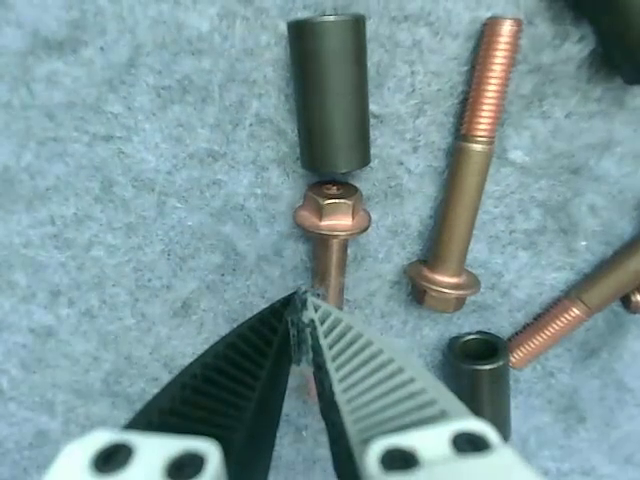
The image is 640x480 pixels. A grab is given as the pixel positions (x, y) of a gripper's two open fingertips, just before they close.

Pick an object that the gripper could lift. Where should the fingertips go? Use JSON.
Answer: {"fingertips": [[263, 205], [391, 236]]}

